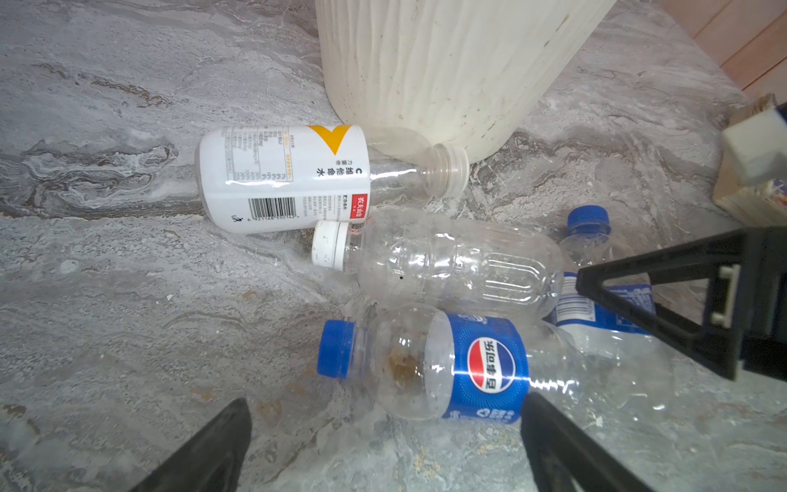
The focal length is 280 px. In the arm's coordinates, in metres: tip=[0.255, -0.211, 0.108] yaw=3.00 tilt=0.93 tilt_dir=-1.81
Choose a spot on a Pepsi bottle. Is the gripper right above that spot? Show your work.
Pepsi bottle: pixel (481, 366)
Where the gripper would land: (362, 406)
Error right in the image ≈ 0.058 m
Error up in the image ≈ 0.018 m
Image right, in the arm's axes = (cos(yaw), sin(yaw)) = (cos(3.00), sin(3.00)) = (-0.990, 0.141)
Image up, in the arm's axes = (-sin(yaw), cos(yaw)) = (-0.141, -0.990)
Move = error right × image right + error up × image up = 0.058 × (-0.990, 0.141) + 0.018 × (-0.141, -0.990) = (-0.060, -0.010) m
New position = tip + move = (0.255, -0.211) + (-0.060, -0.010) = (0.195, -0.221) m
Length of the move = √((-0.060)² + (-0.010)²) = 0.061 m
Lined up (within 0.02 m)? 0.061 ≥ 0.02, so no
